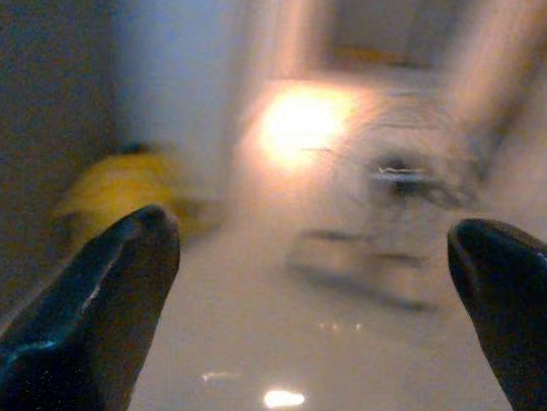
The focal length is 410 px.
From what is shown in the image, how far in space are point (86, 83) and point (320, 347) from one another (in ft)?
2.67

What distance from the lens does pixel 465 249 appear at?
9.6 cm

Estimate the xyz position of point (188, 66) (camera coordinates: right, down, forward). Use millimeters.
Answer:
(-192, -316, 930)

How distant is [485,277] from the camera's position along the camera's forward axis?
8.6 centimetres

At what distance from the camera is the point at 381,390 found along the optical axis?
895mm

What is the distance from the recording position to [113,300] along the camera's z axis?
0.07 meters

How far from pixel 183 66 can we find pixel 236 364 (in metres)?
0.68

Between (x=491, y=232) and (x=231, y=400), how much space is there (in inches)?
35.02

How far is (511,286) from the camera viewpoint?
0.252 ft

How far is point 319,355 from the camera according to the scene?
95.3 cm

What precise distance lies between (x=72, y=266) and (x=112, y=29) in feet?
3.28

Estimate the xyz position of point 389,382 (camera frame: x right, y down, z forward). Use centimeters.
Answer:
(25.6, 38.8, 91.1)

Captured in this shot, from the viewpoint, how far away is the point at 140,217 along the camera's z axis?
0.09m

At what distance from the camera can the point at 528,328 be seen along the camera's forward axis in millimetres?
73

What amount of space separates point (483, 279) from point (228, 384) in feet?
2.94

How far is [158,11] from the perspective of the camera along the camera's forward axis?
0.89 meters

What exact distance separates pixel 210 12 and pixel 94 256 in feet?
3.02

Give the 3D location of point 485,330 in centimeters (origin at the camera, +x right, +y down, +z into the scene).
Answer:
(4.6, 2.7, 8.9)
